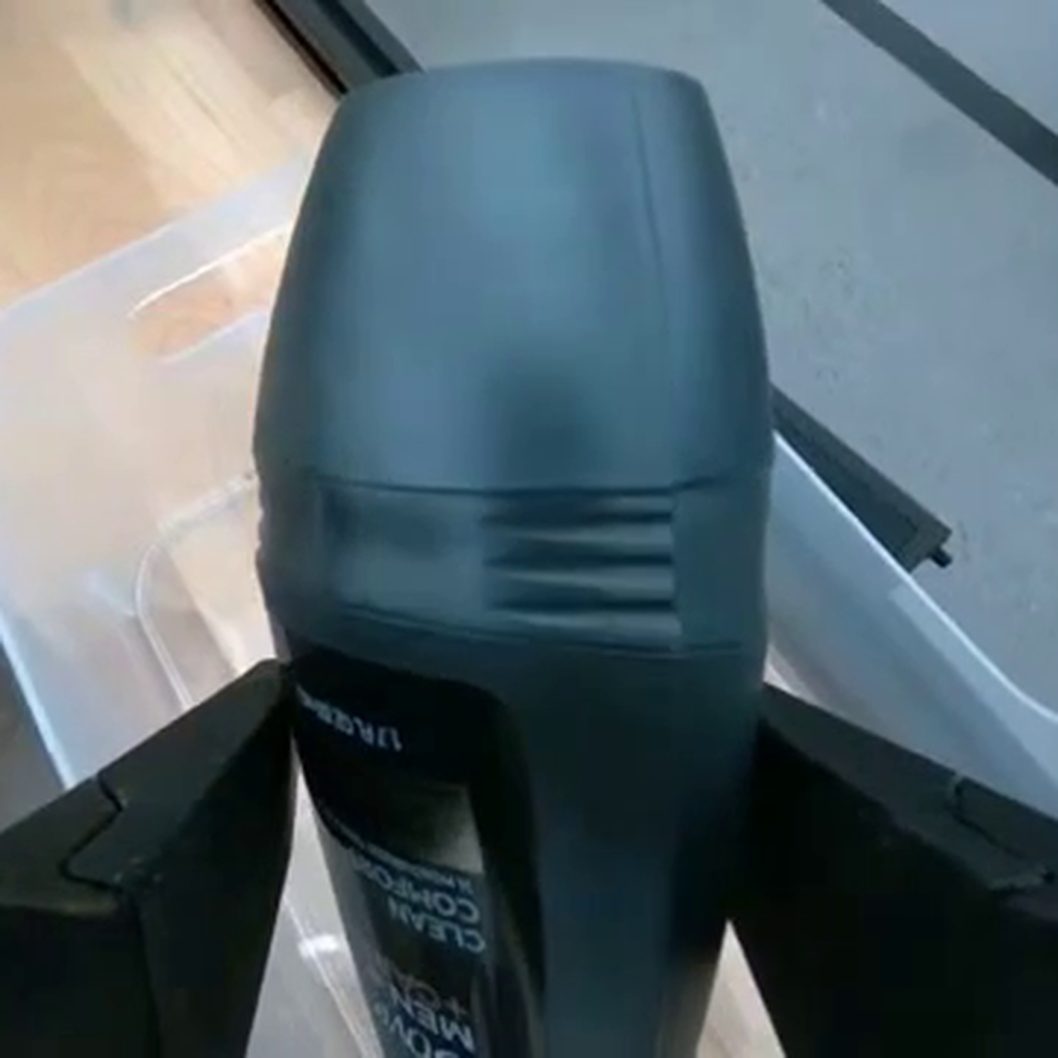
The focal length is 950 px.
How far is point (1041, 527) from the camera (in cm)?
104.4
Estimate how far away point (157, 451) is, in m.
0.240
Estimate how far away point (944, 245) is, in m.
1.188
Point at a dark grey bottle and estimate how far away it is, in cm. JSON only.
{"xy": [515, 436], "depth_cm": 7.1}
